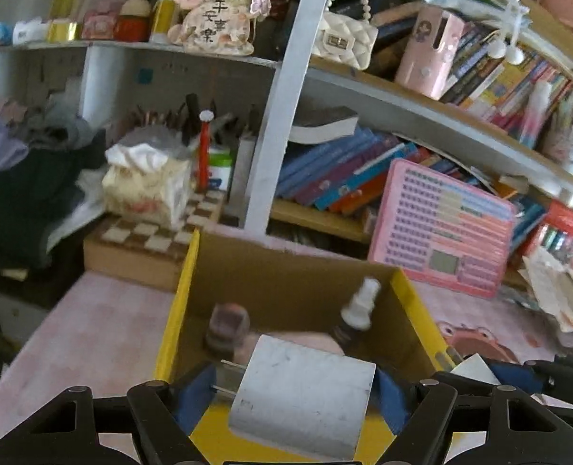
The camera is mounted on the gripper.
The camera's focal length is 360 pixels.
**From where the camera stands, is the large white adapter at (303, 404) or the spray bottle at (357, 311) closer? Return JSON.**
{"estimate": "large white adapter"}

**Quick one: depth of pixel (498, 356), in inches? Return JSON.**
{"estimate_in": 19.3}

**Which object lies further away from the lens, pixel (501, 12) or the small jar at (227, 326)? Return JSON.**
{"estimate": "pixel (501, 12)"}

**Estimate the distance between the camera and pixel (425, 412). Use inches. Return JSON.**
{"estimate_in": 3.0}

**Measure how far the spray bottle at (357, 311) and the large white adapter at (303, 404) are from each other. Use inches. Return JSON.**
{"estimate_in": 10.0}

**what is the distance from camera to pixel (503, 137) minus the distance to pixel (425, 35)
Use inches. Return JSON.**
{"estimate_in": 3.7}

**i need the depth for pixel (302, 256)
Use inches. Return JSON.**
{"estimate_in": 15.1}

